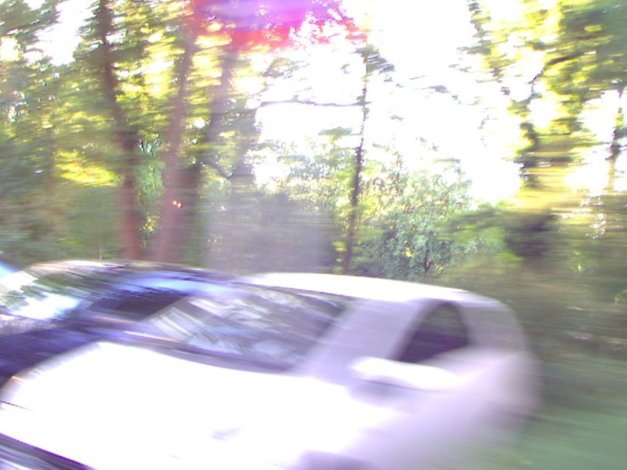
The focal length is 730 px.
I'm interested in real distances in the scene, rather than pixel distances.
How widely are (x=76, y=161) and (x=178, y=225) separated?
9679 mm

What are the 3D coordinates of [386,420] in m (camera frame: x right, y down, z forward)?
(0.39, 0.96, 3.83)

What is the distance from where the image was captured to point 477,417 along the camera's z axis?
4.84m

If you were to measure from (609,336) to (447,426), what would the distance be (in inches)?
129

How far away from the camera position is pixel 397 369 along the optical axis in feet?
12.6

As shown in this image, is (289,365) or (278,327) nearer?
(278,327)

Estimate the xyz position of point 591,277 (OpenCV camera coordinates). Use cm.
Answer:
(259, 39, 670)

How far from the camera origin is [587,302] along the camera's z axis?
687 cm

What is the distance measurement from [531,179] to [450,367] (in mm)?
21474

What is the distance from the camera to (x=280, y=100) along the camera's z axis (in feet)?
7.52

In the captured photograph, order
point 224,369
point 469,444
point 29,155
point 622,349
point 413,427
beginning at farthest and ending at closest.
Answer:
point 29,155 → point 622,349 → point 469,444 → point 413,427 → point 224,369

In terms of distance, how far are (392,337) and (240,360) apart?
899 mm

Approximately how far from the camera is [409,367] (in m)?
4.45

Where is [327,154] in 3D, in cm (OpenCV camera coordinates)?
(41, -220, 2122)

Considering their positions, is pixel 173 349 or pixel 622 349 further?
pixel 622 349

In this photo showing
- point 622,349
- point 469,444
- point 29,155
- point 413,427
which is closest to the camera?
point 413,427

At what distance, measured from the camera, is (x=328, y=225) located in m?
8.87

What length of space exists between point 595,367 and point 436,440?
325 centimetres

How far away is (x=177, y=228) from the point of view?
11.0 metres

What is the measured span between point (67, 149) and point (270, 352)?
17.3m

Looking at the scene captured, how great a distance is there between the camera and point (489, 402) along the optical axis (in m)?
4.97

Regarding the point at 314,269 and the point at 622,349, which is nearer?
the point at 622,349

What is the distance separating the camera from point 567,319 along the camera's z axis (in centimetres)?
742
